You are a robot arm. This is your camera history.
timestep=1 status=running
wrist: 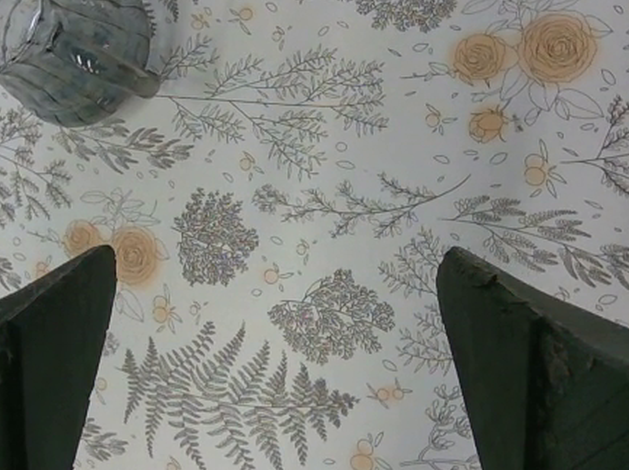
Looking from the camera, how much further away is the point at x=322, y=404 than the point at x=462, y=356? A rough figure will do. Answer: 22 cm
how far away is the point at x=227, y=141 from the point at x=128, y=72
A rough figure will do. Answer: 8 cm
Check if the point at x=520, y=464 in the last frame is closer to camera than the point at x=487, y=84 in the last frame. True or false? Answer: true
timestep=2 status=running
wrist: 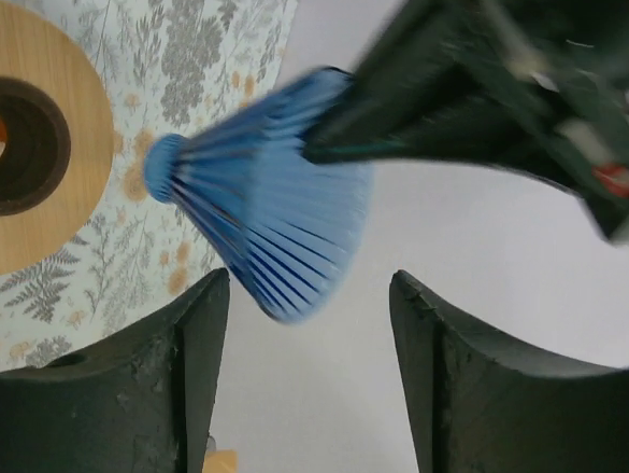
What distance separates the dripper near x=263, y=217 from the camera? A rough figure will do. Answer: 16 cm
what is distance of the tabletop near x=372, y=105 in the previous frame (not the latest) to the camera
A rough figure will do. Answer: 34 cm
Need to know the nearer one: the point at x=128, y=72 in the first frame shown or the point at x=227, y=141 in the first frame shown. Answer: the point at x=128, y=72 in the first frame shown
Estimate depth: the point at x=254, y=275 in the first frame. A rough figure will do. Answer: 36 cm
